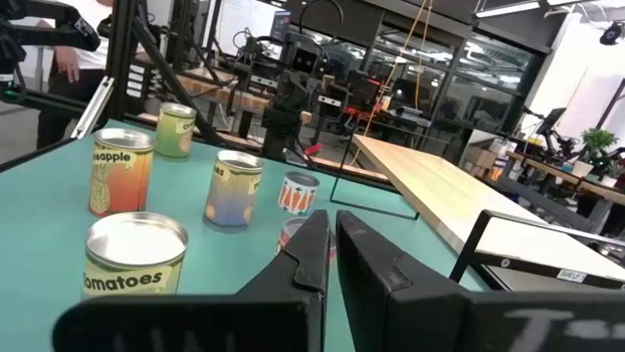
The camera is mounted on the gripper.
Input: Estimate depth: point column 431, row 146. Give it in cm. Roughly is fine.
Output: Along the camera's viewing axis, point column 431, row 146 is 422 cm out.
Input: distance from camera to point column 46, row 245? Give it in cm. Roughly is fine.
Output: Along the camera's viewing axis, point column 46, row 245 is 29 cm out.
Input: Point column 207, row 181 is how far from point column 199, row 247? Give it in cm. Roughly is fine.
Output: In the real scene, point column 199, row 247 and point column 207, row 181 are separated by 17 cm, point to point.
Input: State how much farther from the camera point column 207, row 181 is than point column 219, row 267. Give it in cm. Roughly is fine.
Output: Relative to point column 219, row 267, point column 207, row 181 is further back by 17 cm.
Input: For this image, determine the depth of point column 552, row 203. Give it in cm. Roughly is fine.
Output: The camera sees point column 552, row 203 at a depth of 272 cm.
